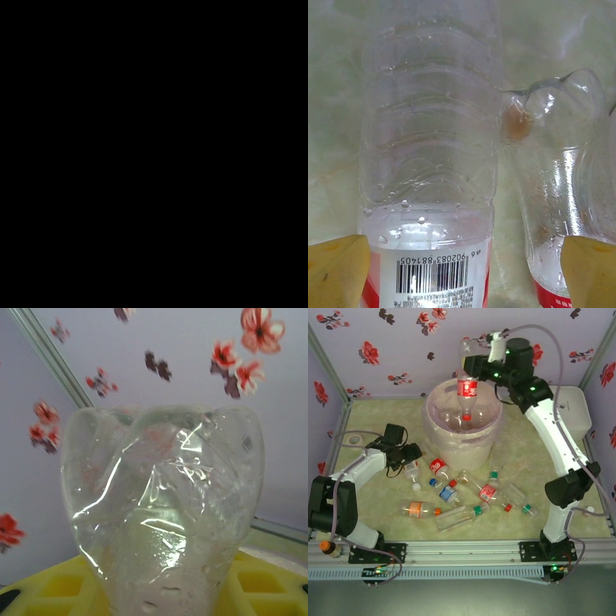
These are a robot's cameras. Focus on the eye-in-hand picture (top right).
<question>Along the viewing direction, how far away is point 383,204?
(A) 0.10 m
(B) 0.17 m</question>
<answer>(A)</answer>
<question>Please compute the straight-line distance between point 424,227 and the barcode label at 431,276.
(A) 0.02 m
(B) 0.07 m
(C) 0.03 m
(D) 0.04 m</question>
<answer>(A)</answer>
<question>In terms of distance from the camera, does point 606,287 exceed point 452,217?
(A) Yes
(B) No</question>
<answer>(B)</answer>
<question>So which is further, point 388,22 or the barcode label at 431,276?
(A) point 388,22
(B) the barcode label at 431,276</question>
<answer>(A)</answer>
